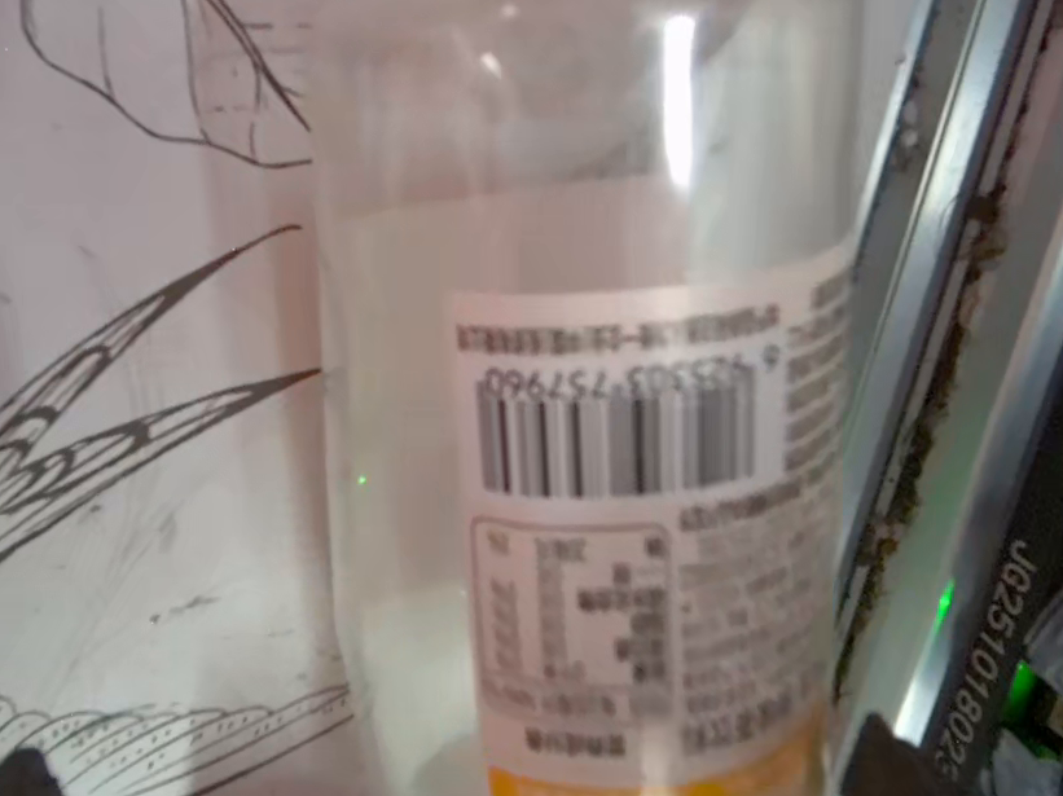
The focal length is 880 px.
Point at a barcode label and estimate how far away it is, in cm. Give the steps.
Pixel: (631, 444)
Opposite edges: (479, 444), (756, 428)
Apparent size = sqrt((756 - 479)^2 + (444 - 428)^2) = 277 px
True size: about 2.6 cm
Distance = focal length * true size / apparent size = 880 * 2.6 / 277 = 8.3 cm
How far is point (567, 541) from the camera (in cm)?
8.2
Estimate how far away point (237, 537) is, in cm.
13.7
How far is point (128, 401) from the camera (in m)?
0.130
